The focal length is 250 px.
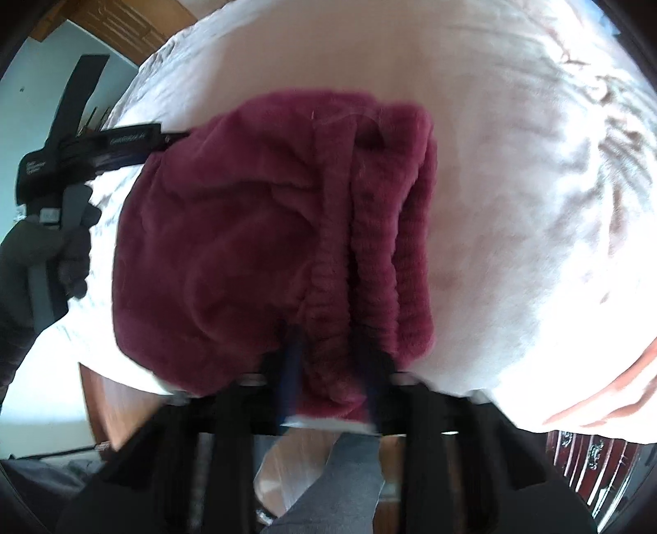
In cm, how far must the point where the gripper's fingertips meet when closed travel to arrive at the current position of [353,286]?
3.3

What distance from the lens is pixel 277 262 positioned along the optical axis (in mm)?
137

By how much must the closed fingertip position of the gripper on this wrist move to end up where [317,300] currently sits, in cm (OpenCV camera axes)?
(-0.5, -2.3, -1.1)

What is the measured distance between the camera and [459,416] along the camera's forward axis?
0.061 metres

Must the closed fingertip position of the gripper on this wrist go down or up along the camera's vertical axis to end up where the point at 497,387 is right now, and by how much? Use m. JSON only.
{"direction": "down", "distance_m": 0.060}

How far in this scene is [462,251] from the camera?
0.170 metres

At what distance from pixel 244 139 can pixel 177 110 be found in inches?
12.68

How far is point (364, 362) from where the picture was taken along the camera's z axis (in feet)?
0.289

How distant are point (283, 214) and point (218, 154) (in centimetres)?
6.2

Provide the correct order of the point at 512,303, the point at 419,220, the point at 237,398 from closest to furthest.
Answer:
the point at 237,398
the point at 419,220
the point at 512,303

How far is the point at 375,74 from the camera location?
0.191 meters

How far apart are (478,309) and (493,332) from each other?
24mm

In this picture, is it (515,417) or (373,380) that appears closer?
(373,380)

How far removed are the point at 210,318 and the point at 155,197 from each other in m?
0.116

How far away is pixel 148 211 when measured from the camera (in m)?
0.170

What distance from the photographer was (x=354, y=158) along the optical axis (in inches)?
4.52

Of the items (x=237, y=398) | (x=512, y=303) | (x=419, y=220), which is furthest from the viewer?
(x=512, y=303)

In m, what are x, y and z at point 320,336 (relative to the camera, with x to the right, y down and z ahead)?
(-0.003, 0.031, 0.116)

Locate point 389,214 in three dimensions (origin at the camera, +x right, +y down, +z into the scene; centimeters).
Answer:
(2.7, -2.5, 10.7)

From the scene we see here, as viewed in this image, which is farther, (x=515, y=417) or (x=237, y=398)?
(x=515, y=417)

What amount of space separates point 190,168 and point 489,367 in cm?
26.8

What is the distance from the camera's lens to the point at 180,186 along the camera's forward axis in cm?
15.4

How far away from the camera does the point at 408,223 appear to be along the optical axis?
0.121 meters

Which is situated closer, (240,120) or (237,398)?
(237,398)

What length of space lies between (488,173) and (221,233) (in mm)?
207

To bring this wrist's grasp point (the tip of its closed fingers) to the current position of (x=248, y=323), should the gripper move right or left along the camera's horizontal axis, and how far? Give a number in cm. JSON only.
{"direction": "left", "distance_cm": 4.6}

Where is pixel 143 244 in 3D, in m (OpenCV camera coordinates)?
(-0.157, -0.022, 0.174)
